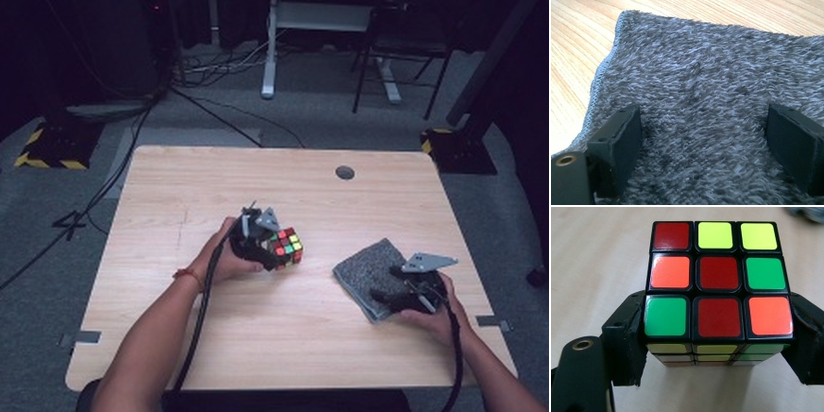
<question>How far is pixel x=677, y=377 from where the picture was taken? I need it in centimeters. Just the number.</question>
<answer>12.2</answer>
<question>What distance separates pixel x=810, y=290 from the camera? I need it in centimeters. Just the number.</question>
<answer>13.9</answer>
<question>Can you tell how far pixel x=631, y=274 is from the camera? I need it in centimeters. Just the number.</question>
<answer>15.4</answer>
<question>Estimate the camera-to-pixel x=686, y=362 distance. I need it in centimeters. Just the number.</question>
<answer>10.3</answer>
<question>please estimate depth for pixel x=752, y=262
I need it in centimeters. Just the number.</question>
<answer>8.3</answer>
